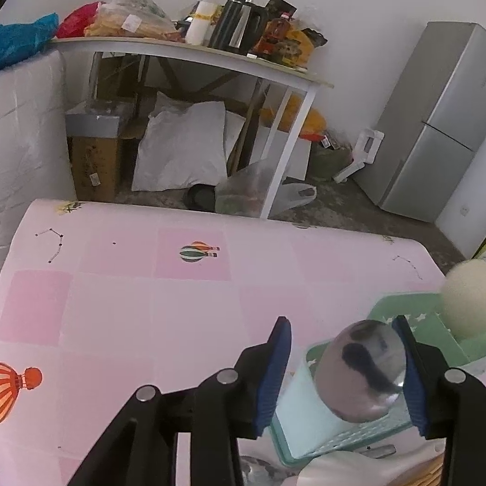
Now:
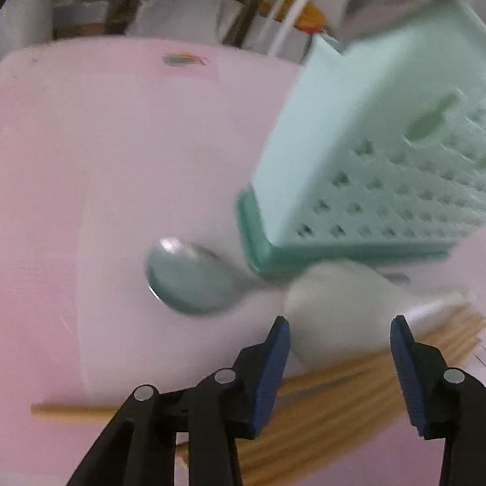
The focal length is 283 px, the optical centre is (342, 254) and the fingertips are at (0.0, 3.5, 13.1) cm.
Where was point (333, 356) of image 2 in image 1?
out of view
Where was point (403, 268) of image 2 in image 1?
[392, 438]
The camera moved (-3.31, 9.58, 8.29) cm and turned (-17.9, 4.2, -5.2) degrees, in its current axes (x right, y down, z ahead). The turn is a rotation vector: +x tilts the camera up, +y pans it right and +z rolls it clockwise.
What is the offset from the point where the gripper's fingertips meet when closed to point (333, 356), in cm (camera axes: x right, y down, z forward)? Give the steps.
In image 1: out of view, so can't triangulate
Depth by eye: about 13.5 cm
Right of the camera: about -0.5 cm
Down from the camera: about 5.1 cm
From the fingertips = (right, down, depth) - fingertips = (-0.5, 5.1, 13.5) - (0.0, 3.5, 13.1) = (-0.5, 1.6, 0.4) cm
Is that point where the fingertips would close? maybe
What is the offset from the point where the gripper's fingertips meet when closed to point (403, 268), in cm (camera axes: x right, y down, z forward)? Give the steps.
In image 1: (392, 438)
Lens distortion: too large to triangulate
Depth by eye: about 21.3 cm
Right of the camera = (x - centre x) * depth / focal length = (403 - 342) * 21.3 / 283 = 4.6 cm
Down from the camera = (y - centre y) * depth / focal length = (268 - 254) * 21.3 / 283 = 1.1 cm
From the fingertips = (right, down, depth) - fingertips = (4.6, 1.1, 21.3) - (0.0, 3.5, 13.1) = (4.6, -2.4, 8.2) cm
Is that point where the fingertips would close? no
